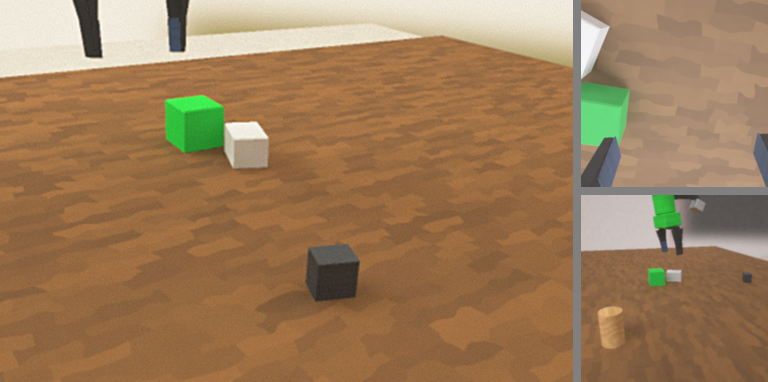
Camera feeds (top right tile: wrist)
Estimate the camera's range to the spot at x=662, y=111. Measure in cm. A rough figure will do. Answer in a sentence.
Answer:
In camera coordinates, the spot at x=662, y=111 has a depth of 21 cm.
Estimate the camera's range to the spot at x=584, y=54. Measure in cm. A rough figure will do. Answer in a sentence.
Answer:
In camera coordinates, the spot at x=584, y=54 has a depth of 16 cm.
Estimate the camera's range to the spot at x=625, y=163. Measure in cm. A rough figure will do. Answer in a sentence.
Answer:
In camera coordinates, the spot at x=625, y=163 has a depth of 24 cm.
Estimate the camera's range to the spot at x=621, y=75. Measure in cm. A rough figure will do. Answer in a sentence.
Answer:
In camera coordinates, the spot at x=621, y=75 has a depth of 20 cm.
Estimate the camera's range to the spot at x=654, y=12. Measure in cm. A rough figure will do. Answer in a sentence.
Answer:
In camera coordinates, the spot at x=654, y=12 has a depth of 18 cm.
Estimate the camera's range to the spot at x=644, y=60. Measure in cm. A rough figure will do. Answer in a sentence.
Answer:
In camera coordinates, the spot at x=644, y=60 has a depth of 20 cm.
